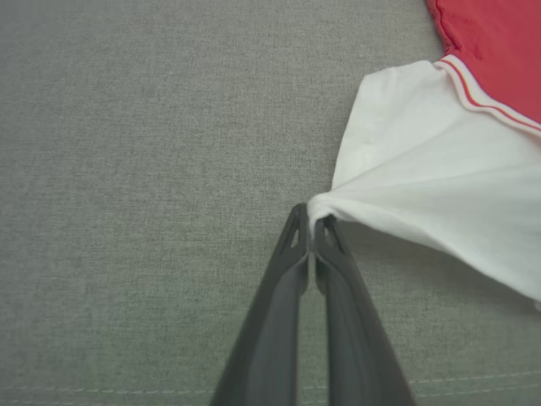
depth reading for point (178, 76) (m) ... 0.170
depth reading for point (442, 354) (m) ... 0.110
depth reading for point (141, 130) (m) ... 0.155
